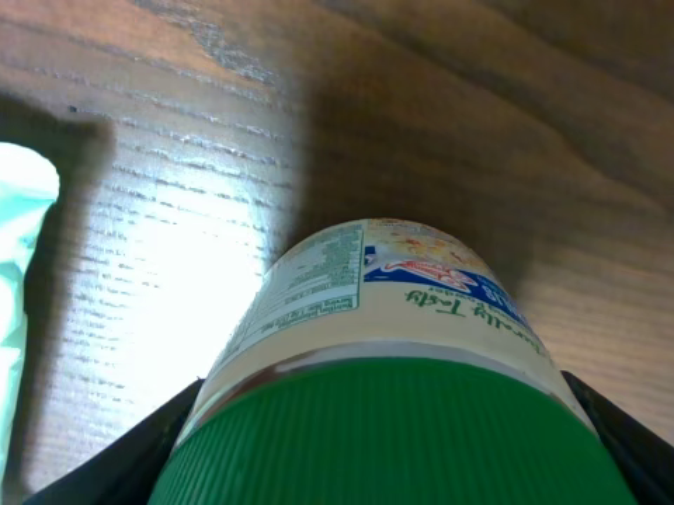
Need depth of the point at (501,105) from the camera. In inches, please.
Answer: Around 4.0 inches.
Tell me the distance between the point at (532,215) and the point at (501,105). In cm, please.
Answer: It comes to 2.8 centimetres.
